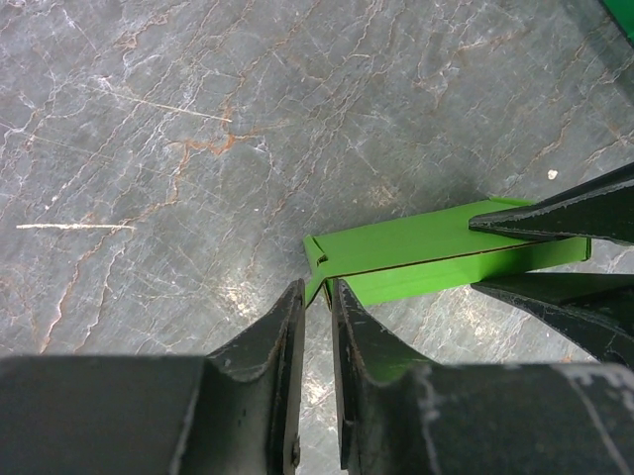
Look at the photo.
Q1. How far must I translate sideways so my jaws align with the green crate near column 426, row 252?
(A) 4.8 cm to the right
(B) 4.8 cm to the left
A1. (A)

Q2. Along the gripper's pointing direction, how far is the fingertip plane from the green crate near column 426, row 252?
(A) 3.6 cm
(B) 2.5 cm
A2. (B)

